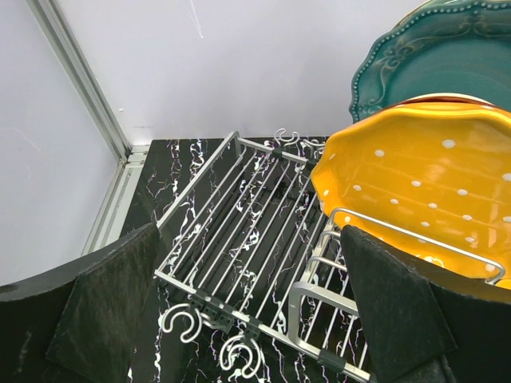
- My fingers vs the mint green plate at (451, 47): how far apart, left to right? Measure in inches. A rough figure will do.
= 7 to the right
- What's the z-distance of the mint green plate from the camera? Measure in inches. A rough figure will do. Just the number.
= 11
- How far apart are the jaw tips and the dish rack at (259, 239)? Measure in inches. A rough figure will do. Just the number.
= 16
